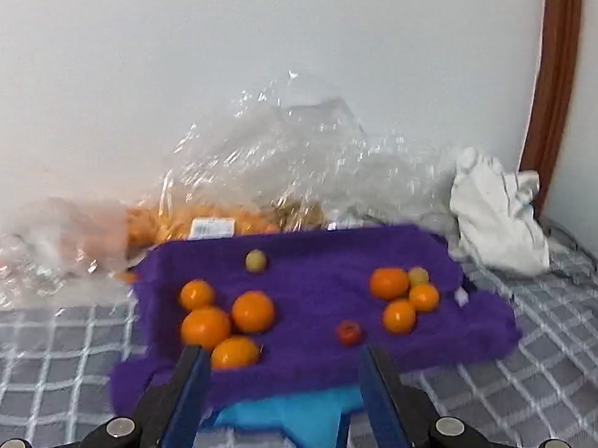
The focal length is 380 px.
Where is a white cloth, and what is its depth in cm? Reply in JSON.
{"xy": [501, 234], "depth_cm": 43.6}
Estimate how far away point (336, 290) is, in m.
0.414
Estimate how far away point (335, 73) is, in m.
0.504
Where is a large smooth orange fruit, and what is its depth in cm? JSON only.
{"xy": [206, 326], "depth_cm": 31.3}
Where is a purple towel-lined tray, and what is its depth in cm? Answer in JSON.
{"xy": [316, 276], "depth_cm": 43.6}
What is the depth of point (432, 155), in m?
0.593
